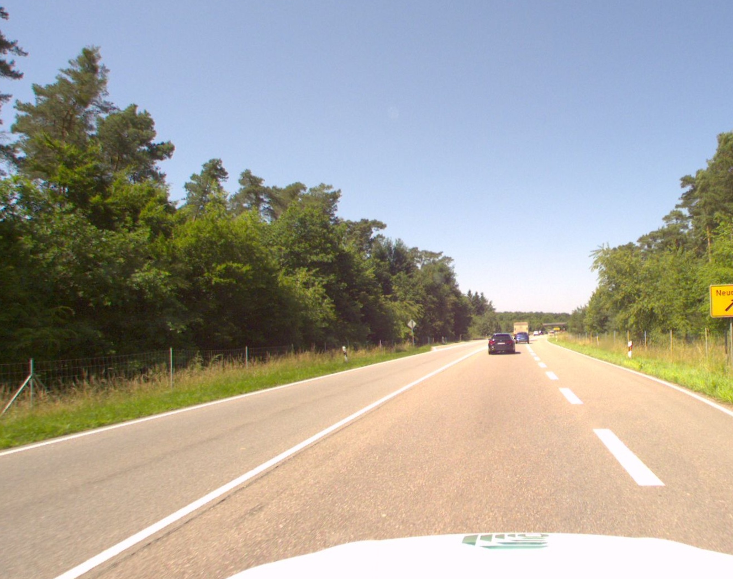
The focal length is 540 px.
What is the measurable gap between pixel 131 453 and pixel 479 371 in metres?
14.5

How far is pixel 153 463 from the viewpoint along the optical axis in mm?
7130

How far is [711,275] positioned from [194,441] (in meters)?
43.3

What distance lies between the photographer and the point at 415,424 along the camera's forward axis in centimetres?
871

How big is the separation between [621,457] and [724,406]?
499cm

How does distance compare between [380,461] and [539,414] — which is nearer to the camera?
[380,461]

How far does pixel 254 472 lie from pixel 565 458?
3.50 meters

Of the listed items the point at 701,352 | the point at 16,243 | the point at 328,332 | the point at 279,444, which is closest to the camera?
the point at 279,444

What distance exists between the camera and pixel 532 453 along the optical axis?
6.20 metres

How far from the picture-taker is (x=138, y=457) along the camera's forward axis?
7589 mm

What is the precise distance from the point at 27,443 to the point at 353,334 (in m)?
35.3

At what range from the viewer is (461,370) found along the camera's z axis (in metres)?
21.2

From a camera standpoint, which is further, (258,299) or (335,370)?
(258,299)

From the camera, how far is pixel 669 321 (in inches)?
1361

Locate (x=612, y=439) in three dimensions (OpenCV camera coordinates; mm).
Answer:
(3354, 2016, 6637)

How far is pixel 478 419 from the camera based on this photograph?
8.91 m

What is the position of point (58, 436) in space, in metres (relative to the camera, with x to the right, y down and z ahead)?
(-4.68, 2.35, 9.84)

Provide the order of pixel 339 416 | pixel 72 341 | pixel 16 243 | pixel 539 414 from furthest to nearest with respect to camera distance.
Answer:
pixel 16 243 > pixel 72 341 > pixel 339 416 > pixel 539 414

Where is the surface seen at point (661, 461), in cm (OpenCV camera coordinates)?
(334, 193, 539)

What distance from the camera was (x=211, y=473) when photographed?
6.43 metres

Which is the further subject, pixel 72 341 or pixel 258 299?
pixel 258 299

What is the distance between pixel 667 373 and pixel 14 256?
2262cm

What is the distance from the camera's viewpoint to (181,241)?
2808cm
